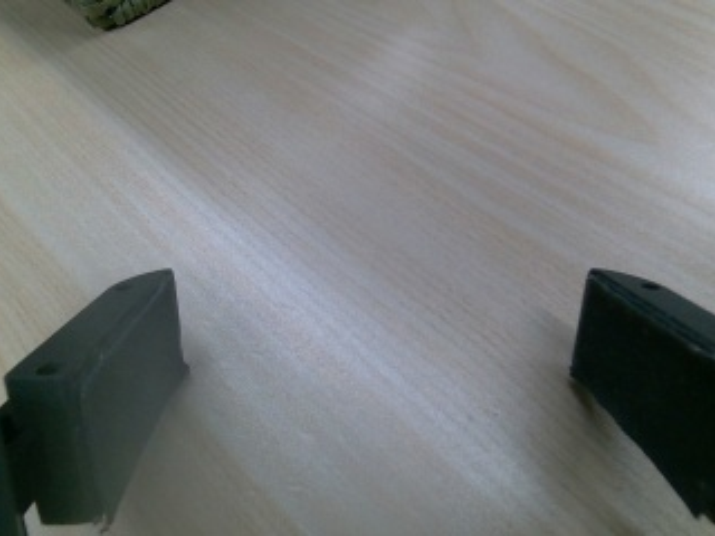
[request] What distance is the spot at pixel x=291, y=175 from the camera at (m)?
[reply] The spot at pixel x=291, y=175 sits about 0.124 metres away.
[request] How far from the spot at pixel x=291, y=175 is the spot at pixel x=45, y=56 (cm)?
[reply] About 8.9 centimetres, straight-line.
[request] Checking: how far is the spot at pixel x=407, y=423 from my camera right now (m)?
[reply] 0.096 metres or so.
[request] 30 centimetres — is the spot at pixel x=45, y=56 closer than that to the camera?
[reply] yes
